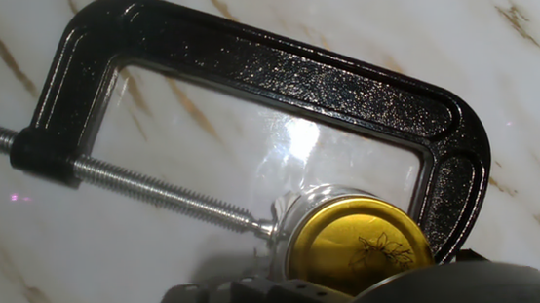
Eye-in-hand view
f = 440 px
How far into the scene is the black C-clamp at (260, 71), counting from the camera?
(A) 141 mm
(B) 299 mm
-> B
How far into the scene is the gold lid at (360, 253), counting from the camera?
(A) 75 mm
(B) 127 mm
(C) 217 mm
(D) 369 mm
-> C
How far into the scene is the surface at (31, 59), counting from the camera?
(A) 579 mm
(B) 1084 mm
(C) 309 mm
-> C
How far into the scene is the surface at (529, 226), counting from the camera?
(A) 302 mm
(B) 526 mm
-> A
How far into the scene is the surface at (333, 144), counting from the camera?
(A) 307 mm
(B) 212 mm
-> A
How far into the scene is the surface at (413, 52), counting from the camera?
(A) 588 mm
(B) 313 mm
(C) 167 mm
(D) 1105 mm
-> B
